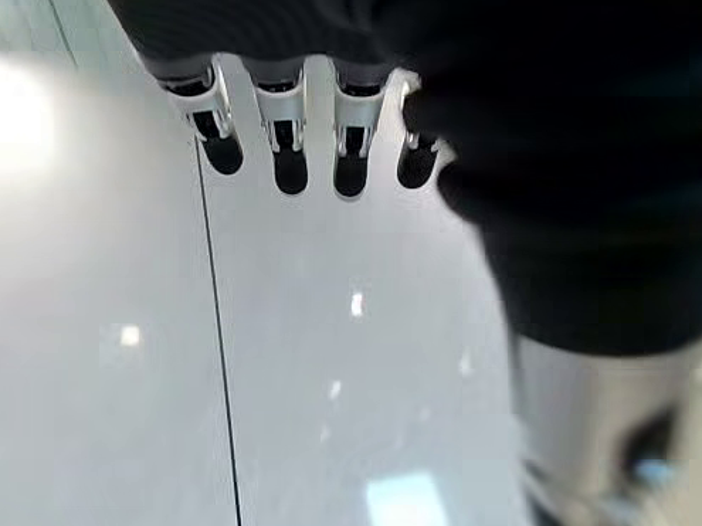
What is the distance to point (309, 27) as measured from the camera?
7.8 cm

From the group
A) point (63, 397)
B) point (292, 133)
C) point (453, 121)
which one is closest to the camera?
point (453, 121)

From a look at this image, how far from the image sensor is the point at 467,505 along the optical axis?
0.674 meters

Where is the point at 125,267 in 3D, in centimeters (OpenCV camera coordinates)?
(-43.1, 0.8, 83.9)

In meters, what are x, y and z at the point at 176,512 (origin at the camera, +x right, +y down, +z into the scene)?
(-0.240, 0.345, 0.595)

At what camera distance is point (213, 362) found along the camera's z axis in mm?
744

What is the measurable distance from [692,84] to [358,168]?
0.514 feet

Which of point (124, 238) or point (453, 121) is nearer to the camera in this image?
point (453, 121)

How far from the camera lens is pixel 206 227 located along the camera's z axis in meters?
0.933

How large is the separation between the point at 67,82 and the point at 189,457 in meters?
1.089

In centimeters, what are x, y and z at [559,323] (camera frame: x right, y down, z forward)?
(6.2, 1.8, 13.3)

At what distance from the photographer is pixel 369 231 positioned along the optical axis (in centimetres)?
99.9

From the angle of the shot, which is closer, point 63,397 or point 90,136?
point 63,397

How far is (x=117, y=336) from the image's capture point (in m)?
0.745

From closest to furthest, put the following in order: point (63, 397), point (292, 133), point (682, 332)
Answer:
point (682, 332) < point (292, 133) < point (63, 397)

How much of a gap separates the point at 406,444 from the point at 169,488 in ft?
1.191

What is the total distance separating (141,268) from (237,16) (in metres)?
0.857

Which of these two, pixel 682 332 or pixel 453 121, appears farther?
pixel 682 332

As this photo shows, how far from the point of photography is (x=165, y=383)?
2.323 ft

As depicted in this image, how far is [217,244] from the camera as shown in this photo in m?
0.906

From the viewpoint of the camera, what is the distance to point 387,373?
0.788 meters

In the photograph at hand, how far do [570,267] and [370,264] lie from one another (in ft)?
2.683

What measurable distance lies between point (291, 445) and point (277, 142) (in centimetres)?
58.4
